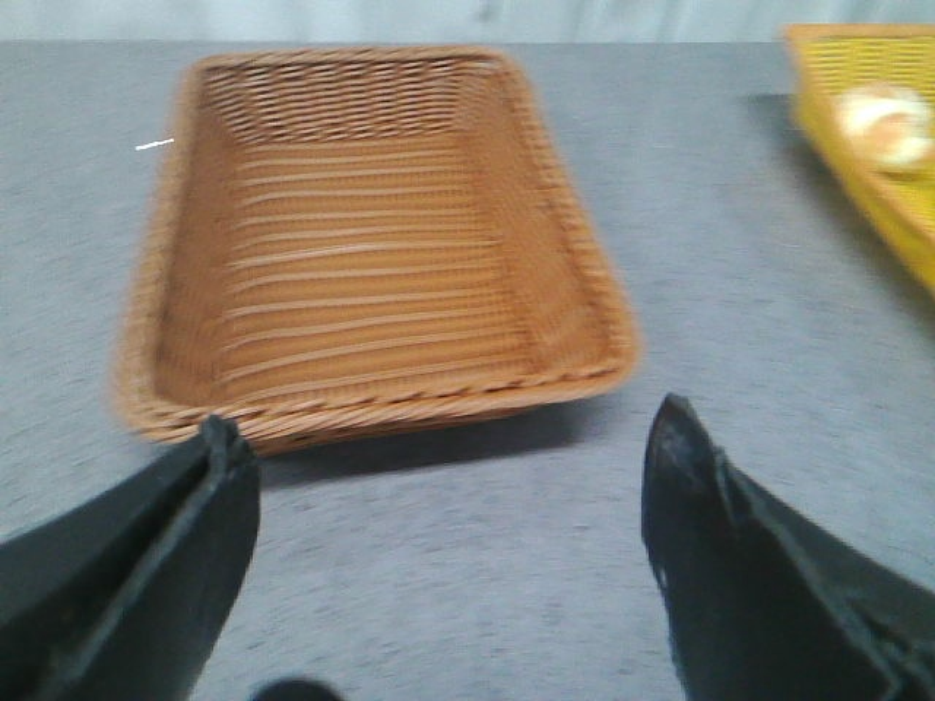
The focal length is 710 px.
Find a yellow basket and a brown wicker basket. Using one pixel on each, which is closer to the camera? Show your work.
Yellow basket: pixel (839, 57), depth: about 60.9 cm
Brown wicker basket: pixel (374, 262), depth: about 45.7 cm
Compare the depths: 45.7 < 60.9
Closer: brown wicker basket
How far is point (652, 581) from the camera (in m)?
0.334
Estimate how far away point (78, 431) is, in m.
0.370
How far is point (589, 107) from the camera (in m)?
0.646
